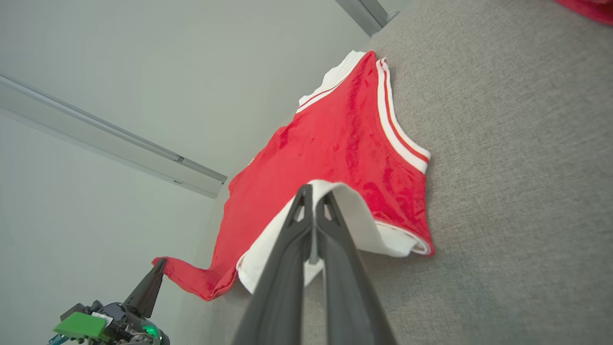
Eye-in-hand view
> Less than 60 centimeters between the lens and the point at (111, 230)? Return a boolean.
false
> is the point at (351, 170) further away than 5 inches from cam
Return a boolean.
true
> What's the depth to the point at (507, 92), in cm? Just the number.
14.9
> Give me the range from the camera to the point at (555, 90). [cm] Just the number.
12.8
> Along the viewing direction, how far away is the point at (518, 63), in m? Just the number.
0.150
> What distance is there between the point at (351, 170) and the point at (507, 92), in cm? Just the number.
12.3
